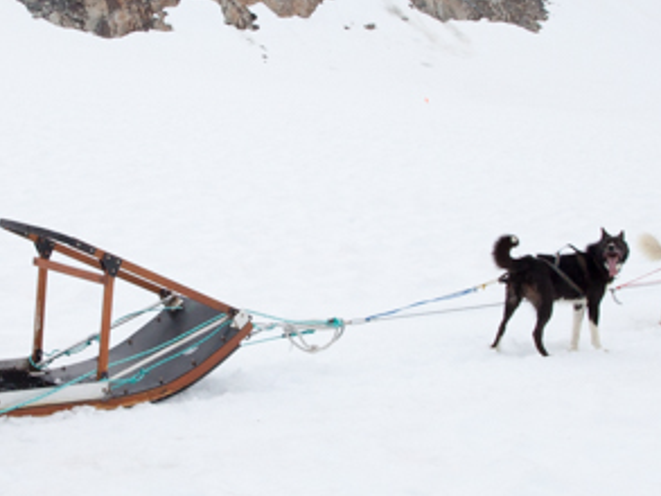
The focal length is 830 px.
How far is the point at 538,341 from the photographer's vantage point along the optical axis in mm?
6972

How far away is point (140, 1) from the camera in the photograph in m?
32.2

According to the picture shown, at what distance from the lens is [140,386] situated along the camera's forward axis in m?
5.84

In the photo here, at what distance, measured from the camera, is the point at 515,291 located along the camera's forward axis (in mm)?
6976

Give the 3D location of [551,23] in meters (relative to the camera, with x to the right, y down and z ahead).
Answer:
(9.67, -9.84, 35.04)

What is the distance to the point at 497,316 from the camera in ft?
28.1

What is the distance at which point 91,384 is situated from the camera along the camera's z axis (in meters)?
5.60

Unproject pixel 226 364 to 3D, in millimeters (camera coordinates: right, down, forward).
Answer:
(-822, 949, 7187)

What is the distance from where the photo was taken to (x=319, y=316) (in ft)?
27.2

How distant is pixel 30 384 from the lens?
5.58 m

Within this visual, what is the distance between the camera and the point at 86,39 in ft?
97.4

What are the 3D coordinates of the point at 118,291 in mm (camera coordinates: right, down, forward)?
(-2186, 445, 9322)
